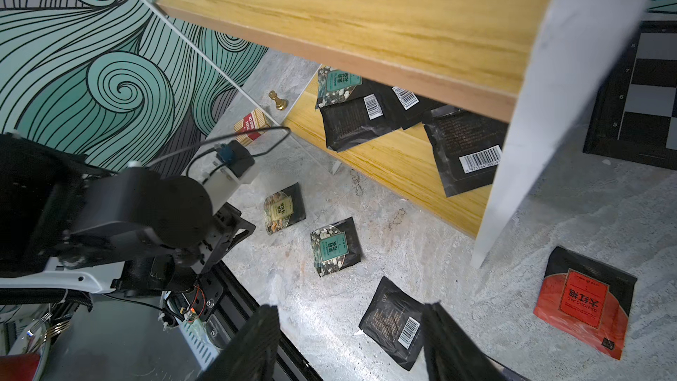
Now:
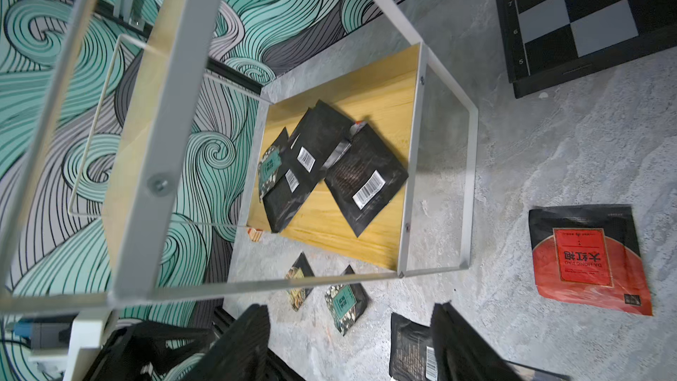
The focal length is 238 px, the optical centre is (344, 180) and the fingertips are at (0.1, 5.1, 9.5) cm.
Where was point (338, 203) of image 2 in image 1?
[436, 155]
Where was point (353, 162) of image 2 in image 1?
[472, 125]
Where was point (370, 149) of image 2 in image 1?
[498, 123]
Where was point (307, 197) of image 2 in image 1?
[388, 132]
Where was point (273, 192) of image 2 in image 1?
[340, 108]
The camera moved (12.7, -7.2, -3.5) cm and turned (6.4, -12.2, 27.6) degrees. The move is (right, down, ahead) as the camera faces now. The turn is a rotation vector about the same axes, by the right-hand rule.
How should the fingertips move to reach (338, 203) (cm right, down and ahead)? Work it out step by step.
Same point in image 1: (436, 155)
Lens distortion: small
Corrected for the turn = (436, 155) rotated by (-6.4, 12.2, -27.6) degrees = (478, 124)
Shift in x = 478 - 338 = 140 px
Pixels from centre = 478 - 344 = 134 px
Depth = (focal length * move right - pixels from centre * move ahead) / shift = (238 * 12.7 - 134 * (-3.5)) / 140 = (3022.6 - (-469)) / 140 = 3491.6 / 140 = 24.9 cm
Right of the camera: about -0.6 cm
Down from the camera: about 2.2 cm
Offset = (right, down, depth) - fingertips = (-0.6, 2.2, 24.9) - (0.1, 5.1, 9.5) = (-0.7, -2.9, 15.4) cm
Would closing now pinch that exact spot? no
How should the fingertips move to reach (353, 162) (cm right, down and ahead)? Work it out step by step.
Same point in image 1: (472, 125)
Lens distortion: small
Corrected for the turn = (472, 125) rotated by (-6.4, 12.2, -27.6) degrees = (498, 76)
Shift in x = 498 - 353 = 145 px
Pixels from centre = 498 - 344 = 154 px
Depth = (focal length * move right - pixels from centre * move ahead) / shift = (238 * 12.7 - 154 * (-3.5)) / 145 = (3022.6 - (-539)) / 145 = 3561.6 / 145 = 24.6 cm
Right of the camera: about 1.0 cm
Down from the camera: about -1.7 cm
Offset = (right, down, depth) - fingertips = (1.0, -1.7, 24.6) - (0.1, 5.1, 9.5) = (0.9, -6.8, 15.1) cm
Would closing now pinch that exact spot? no
